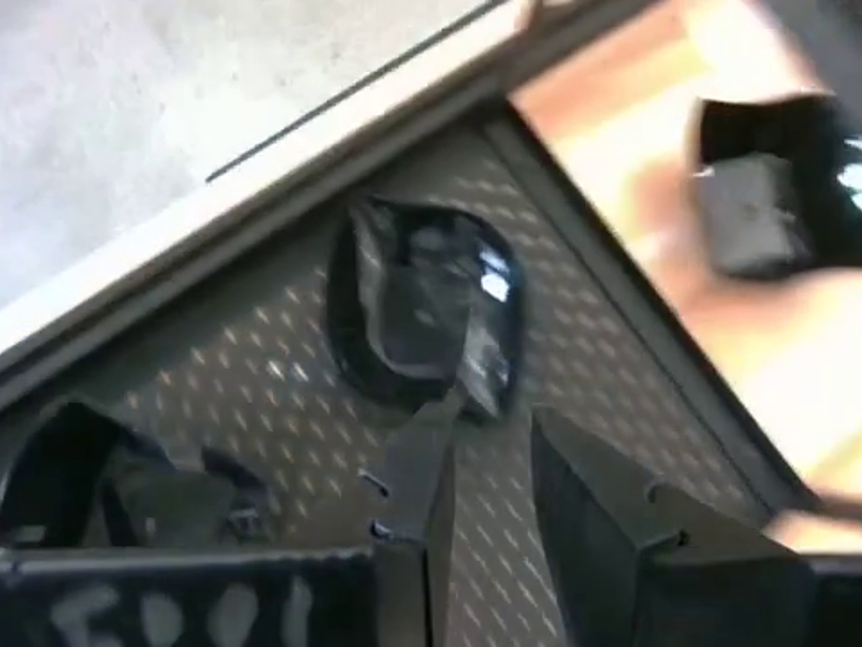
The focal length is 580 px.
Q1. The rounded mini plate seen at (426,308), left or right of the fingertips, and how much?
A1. Left 1.9 centimeters

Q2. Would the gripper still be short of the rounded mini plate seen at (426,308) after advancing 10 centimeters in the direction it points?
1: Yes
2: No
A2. 1

